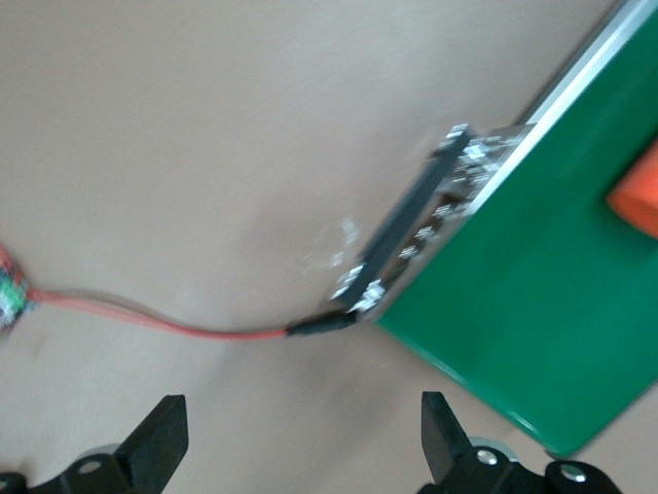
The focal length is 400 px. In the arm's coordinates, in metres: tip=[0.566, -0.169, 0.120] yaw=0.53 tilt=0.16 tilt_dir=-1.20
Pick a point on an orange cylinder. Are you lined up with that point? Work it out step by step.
Orange cylinder: at (633, 196)
Going straight down, the gripper lands at: (322, 293)
Offset right in the image: about 0.158 m
Offset up in the image: about 0.076 m
Image right, in the arm's axes = (cos(yaw), sin(yaw)) = (cos(0.53), sin(0.53)) = (0.863, 0.506)
Image up, in the arm's axes = (-sin(yaw), cos(yaw)) = (-0.506, 0.863)
Move = offset right * image right + offset up * image up = 0.158 * (0.863, 0.506) + 0.076 * (-0.506, 0.863) = (0.098, 0.146) m
New position = tip + move = (0.566, -0.169) + (0.098, 0.146) = (0.664, -0.023) m
Distance to move = sqrt(0.098^2 + 0.146^2) = 0.176 m
Lined up (within 0.02 m)? 0.176 >= 0.02, so no
